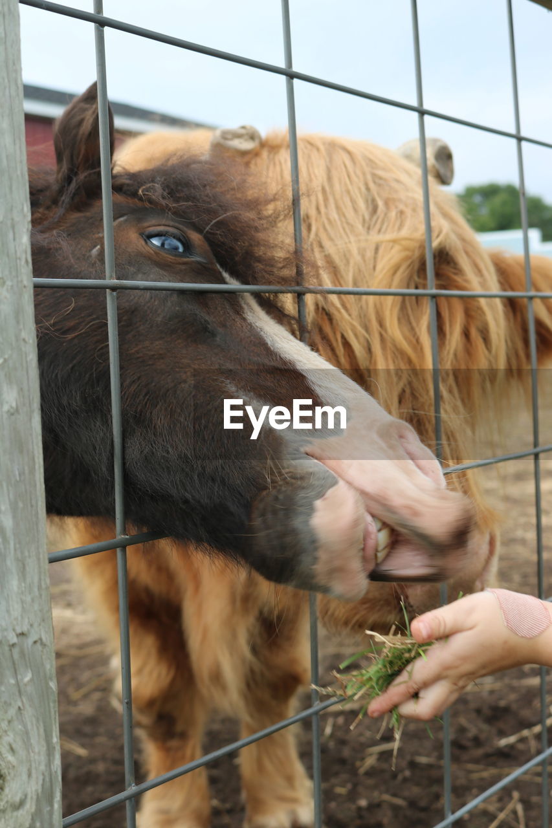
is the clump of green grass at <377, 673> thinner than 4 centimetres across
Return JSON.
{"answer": false}
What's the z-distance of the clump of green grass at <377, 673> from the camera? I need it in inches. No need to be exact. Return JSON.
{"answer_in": 37}
